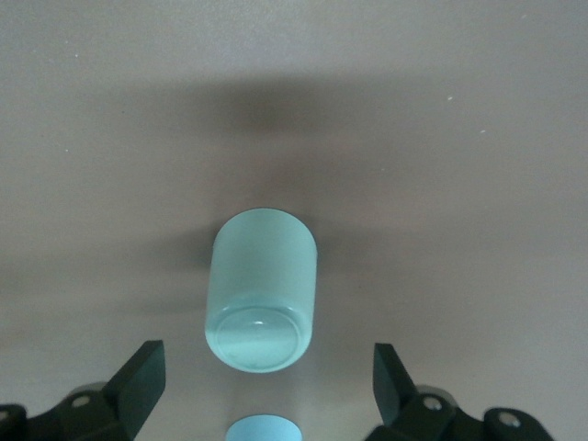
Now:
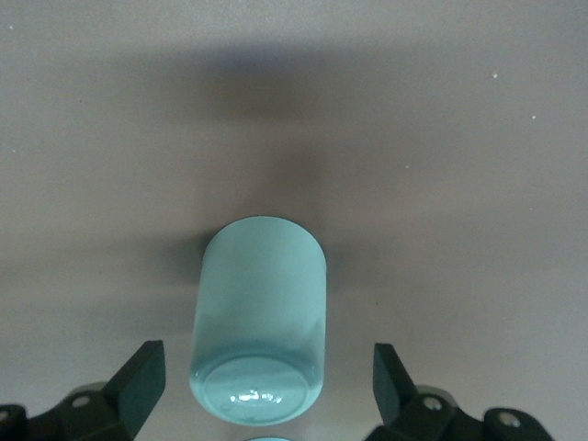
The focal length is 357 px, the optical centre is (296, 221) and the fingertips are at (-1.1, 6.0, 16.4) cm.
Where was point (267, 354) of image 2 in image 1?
[267, 306]
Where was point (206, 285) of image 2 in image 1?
[216, 263]
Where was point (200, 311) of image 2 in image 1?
[212, 283]
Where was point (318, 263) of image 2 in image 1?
[309, 246]
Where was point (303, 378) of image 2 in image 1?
[296, 327]
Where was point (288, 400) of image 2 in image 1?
[282, 348]
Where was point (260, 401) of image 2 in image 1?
[260, 349]
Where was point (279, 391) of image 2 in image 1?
[276, 340]
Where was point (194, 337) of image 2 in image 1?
[207, 304]
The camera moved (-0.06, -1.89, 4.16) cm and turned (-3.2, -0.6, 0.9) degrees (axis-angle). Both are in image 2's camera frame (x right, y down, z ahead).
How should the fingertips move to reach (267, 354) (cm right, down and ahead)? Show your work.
Match in image 1: (267, 306)
Lens distortion: small
Corrected for the turn = (267, 306) rotated by (3.2, 0.6, -0.9) degrees = (272, 286)
Disparity in y = 286 - 354 = -68 px
Pixels from centre = 286 - 221 = 65 px
Depth = (focal length * move down - pixels from centre * move ahead) / disparity = (357 * (-1.89) - 65 * 4.16) / (-68) = (-674.73 - 270.4) / (-68) = -945.13 / (-68) = 13.9 cm
Right of the camera = (x - centre x) * depth / focal length = (267 - 296) * 13.9 / 357 = -1.1 cm
Down from the camera = (y - centre y) * depth / focal length = (354 - 221) * 13.9 / 357 = 5.2 cm
Offset = (right, down, depth) - fingertips = (-1.1, 5.2, 13.9) - (-1.1, 6.0, 16.4) = (0.0, -0.8, -2.5) cm
Between the fingers? maybe
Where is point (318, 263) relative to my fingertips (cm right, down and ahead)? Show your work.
Match in image 1: (309, 246)
Lens distortion: small
Corrected for the turn = (309, 246) rotated by (3.2, 0.6, -0.9) degrees = (313, 226)
Disparity in y = 226 - 263 = -37 px
Pixels from centre = 226 - 221 = 5 px
Depth = (focal length * move down - pixels from centre * move ahead) / disparity = (357 * (-1.89) - 5 * 4.16) / (-37) = (-674.73 - 20.8) / (-37) = -695.53 / (-37) = 18.8 cm
Right of the camera = (x - centre x) * depth / focal length = (318 - 296) * 18.8 / 357 = 1.2 cm
Down from the camera = (y - centre y) * depth / focal length = (263 - 221) * 18.8 / 357 = 2.2 cm
Offset = (right, down, depth) - fingertips = (1.2, 2.2, 18.8) - (-1.1, 6.0, 16.4) = (2.3, -3.8, 2.4) cm
Between the fingers? no
